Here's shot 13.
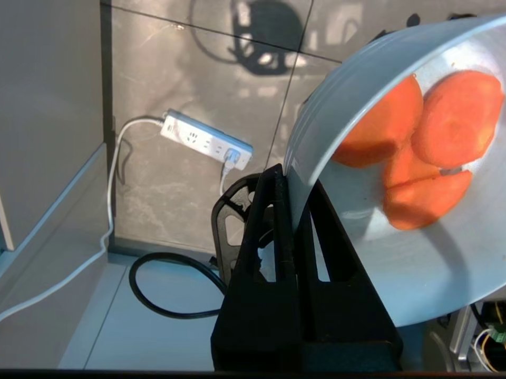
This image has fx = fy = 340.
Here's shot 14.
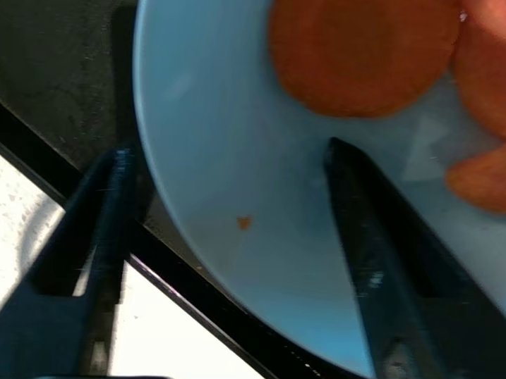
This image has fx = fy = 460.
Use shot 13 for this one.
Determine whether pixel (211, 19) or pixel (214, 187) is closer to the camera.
pixel (211, 19)
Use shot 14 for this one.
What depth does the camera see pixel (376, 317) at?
10 cm
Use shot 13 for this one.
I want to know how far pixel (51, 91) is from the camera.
46 cm
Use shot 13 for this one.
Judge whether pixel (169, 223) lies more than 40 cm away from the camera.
yes
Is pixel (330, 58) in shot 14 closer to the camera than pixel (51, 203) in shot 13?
yes
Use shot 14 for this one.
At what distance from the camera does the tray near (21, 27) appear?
14 cm
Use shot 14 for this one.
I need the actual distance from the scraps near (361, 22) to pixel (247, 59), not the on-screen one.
3 cm
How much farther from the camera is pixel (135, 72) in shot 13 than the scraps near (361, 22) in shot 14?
61 cm
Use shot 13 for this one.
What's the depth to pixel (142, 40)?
68 cm
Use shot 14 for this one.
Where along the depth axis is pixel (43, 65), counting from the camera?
14 cm
